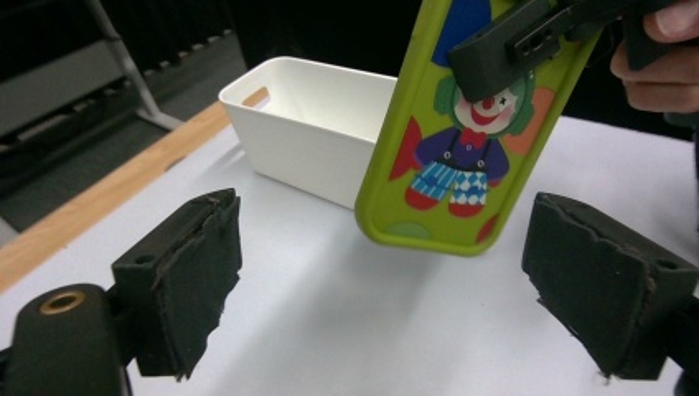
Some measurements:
<question>Where along the depth axis is the surface at [264, 319], counting from the camera?</question>
<answer>275 millimeters</answer>
<question>Calculate the distance from the surface at [462, 131] to the surface at [437, 200].</question>
<answer>32 millimeters</answer>
<question>does the camera sit more than 50 millimeters from the surface at [478, 58]
True or false?</question>
<answer>true</answer>
<question>Looking at this photo, what's the depth of the surface at [460, 65]?</question>
<answer>133 millimeters</answer>
<question>depth of the surface at [462, 131]</question>
<answer>150 millimeters</answer>
<question>what depth is the surface at [328, 28] at</question>
<answer>1220 millimeters</answer>
<question>Estimate the distance between the camera and the surface at [437, 200].</question>
<answer>162 millimeters</answer>
